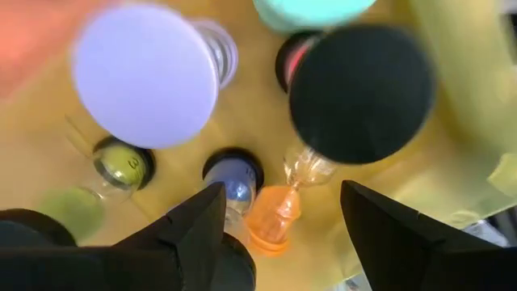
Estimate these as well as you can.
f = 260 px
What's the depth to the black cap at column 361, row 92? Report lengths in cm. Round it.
8cm or so.
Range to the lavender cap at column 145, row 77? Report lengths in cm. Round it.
8cm.
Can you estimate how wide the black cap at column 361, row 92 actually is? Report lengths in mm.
Around 43mm across.
